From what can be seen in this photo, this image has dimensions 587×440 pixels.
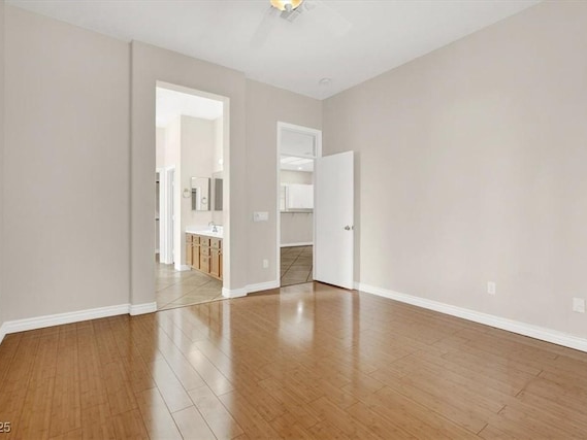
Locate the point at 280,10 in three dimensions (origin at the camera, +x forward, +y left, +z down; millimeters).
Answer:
(2629, 119, -1788)

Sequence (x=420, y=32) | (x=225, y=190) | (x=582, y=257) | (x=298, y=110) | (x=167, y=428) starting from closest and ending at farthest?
1. (x=167, y=428)
2. (x=582, y=257)
3. (x=420, y=32)
4. (x=225, y=190)
5. (x=298, y=110)

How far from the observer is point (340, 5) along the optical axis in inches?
115

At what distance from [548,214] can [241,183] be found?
3387 mm

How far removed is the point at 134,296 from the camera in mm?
3409

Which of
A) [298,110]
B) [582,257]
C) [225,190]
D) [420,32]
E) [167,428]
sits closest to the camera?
[167,428]

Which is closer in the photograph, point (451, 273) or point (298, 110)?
point (451, 273)

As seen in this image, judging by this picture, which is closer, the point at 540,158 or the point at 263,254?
the point at 540,158

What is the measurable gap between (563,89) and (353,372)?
304 centimetres

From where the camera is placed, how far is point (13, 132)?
2837 mm

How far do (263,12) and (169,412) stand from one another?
3423 mm

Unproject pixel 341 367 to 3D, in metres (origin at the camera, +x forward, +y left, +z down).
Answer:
(2.34, -0.36, 1.11)

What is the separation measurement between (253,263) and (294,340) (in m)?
1.88

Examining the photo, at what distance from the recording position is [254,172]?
4501mm

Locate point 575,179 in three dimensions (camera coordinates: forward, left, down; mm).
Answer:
(2753, -2427, -347)

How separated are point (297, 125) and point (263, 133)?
2.29 feet

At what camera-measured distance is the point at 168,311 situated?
3548mm

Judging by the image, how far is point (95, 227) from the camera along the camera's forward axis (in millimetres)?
3251

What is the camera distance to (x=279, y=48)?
3678 mm

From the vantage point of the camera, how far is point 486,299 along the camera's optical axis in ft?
10.9

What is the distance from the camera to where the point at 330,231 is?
4990 millimetres

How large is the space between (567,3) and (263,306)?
165 inches

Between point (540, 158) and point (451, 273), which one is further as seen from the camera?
point (451, 273)
